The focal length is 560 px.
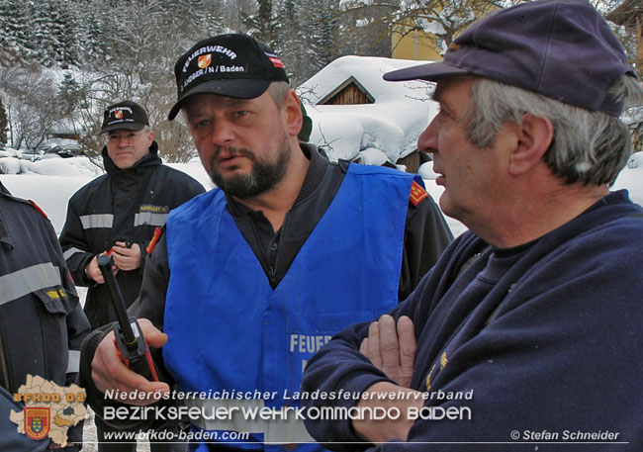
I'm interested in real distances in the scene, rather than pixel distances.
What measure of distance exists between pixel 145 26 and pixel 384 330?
2535cm

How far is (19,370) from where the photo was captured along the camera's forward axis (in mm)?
2355

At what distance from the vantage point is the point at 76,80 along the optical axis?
2061 inches

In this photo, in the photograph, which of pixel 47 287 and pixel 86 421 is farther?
pixel 86 421

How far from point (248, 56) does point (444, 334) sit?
1.24m

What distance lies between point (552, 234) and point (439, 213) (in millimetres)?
988

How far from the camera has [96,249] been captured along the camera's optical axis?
4.14 meters

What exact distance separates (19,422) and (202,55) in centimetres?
132

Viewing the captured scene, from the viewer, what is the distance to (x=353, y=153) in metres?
14.9

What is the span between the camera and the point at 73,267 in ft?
12.9

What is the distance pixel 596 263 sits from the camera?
0.97 metres

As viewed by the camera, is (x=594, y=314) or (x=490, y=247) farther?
(x=490, y=247)

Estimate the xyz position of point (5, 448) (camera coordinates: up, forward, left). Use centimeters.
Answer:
(-60, 152, 86)

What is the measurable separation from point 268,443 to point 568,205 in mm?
1164

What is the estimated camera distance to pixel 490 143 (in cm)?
118

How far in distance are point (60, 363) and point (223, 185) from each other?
1254 millimetres

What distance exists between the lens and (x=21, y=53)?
53.1m

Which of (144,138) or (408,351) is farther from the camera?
(144,138)

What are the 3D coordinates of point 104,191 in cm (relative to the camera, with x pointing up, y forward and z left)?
(26, 425, 164)

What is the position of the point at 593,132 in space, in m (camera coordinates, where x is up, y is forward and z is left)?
(0.19, 1.11, -0.54)

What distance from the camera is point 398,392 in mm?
1191

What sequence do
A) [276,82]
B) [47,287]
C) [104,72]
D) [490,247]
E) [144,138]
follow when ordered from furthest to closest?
[104,72], [144,138], [47,287], [276,82], [490,247]

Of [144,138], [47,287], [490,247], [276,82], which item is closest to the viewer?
[490,247]
